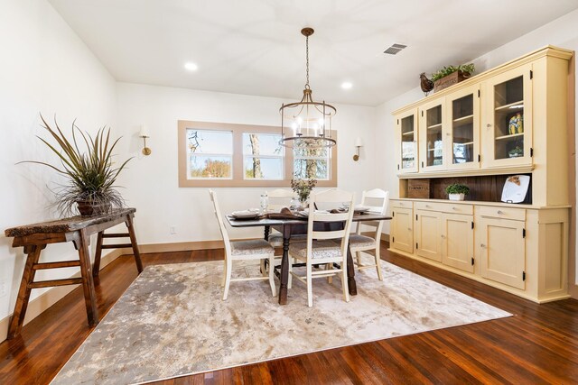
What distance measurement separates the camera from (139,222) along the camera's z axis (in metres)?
4.35

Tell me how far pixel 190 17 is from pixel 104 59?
1.73 meters

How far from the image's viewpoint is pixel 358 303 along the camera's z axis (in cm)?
242

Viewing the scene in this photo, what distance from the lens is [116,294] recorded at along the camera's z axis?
2699 millimetres

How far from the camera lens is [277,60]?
3525 millimetres

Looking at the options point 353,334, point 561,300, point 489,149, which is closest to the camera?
point 353,334

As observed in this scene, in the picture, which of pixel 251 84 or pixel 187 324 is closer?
pixel 187 324

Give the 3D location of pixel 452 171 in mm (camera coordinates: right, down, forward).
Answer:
(2077, -263, 3395)

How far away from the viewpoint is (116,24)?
9.10 ft

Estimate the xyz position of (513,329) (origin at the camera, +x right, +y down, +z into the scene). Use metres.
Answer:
(1.65, 1.01, 1.97)

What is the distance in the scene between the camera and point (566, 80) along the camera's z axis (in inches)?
99.8

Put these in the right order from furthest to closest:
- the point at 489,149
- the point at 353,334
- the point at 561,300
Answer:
the point at 489,149 → the point at 561,300 → the point at 353,334

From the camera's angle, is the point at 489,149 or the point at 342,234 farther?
the point at 489,149

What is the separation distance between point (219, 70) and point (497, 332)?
13.7 feet

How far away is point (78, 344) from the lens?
1819mm

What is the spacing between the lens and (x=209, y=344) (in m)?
1.80

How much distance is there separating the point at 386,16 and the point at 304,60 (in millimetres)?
1182

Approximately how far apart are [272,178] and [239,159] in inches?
27.6

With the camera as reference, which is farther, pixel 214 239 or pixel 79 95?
pixel 214 239

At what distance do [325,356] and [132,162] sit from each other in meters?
4.10

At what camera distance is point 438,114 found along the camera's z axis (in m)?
3.64

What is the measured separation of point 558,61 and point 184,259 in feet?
16.0

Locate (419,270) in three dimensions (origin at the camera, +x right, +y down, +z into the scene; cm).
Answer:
(164, 98, 337)
